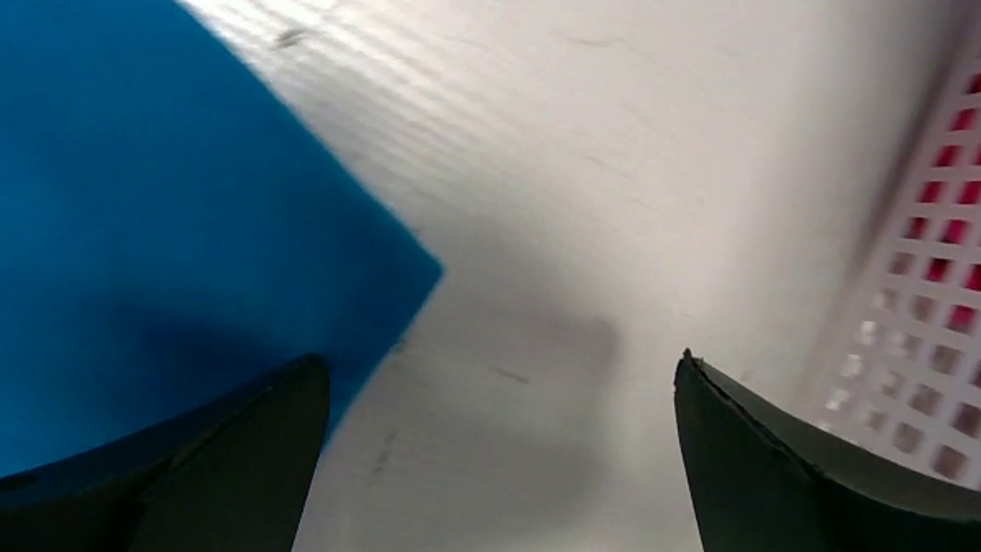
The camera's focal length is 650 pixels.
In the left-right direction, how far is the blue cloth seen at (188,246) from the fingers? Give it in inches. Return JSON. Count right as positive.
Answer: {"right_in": -2.6}
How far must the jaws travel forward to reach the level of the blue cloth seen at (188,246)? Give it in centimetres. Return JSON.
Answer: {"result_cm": 1.4}
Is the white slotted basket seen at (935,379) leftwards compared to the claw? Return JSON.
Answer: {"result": false}
